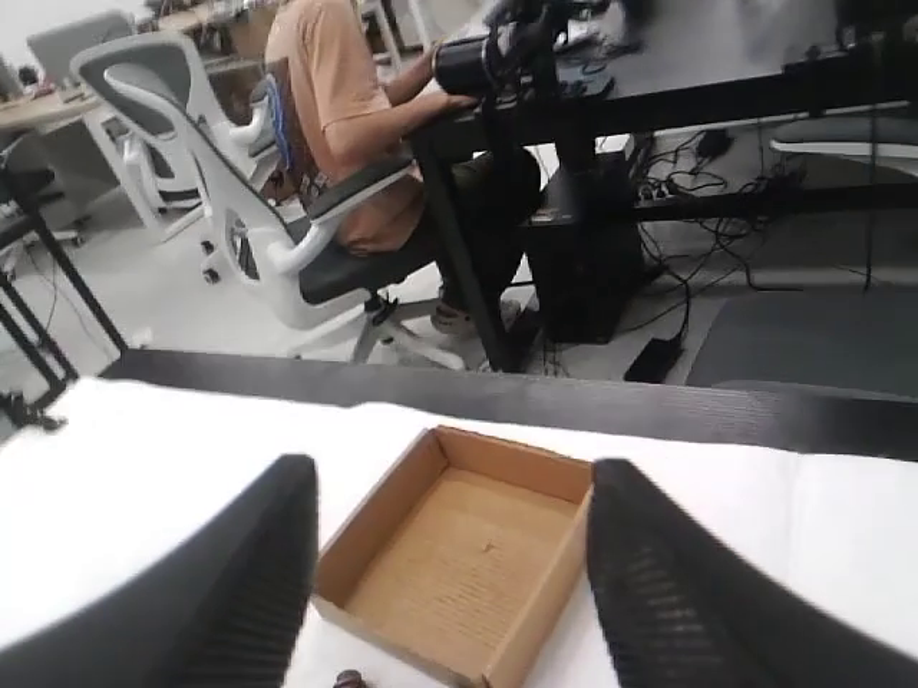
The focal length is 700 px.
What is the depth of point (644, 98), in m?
1.223
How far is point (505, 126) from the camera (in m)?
1.353
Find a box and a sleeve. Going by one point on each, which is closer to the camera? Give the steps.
Box: pixel (453, 566), depth ≈ 49.6 cm
Sleeve: pixel (339, 60), depth ≈ 125.8 cm
Compare the depths: 49.6 < 125.8
Closer: box
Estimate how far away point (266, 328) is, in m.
2.356
